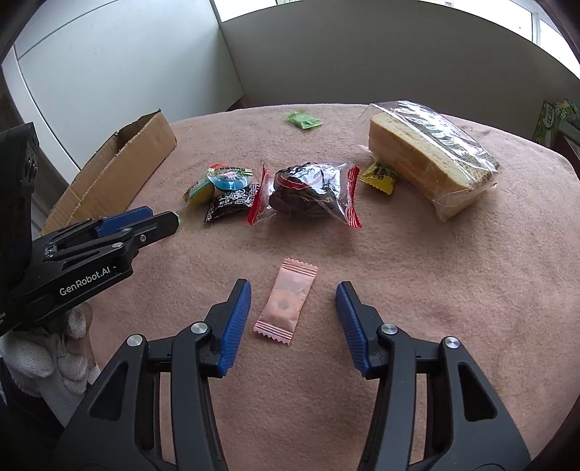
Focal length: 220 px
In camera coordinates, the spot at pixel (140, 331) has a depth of 5 inches.
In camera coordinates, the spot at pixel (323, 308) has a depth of 5 inches.
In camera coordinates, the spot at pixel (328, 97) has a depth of 26 inches.
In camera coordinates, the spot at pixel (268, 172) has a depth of 7 inches.
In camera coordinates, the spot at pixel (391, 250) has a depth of 5 inches.
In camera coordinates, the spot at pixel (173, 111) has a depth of 19 inches.
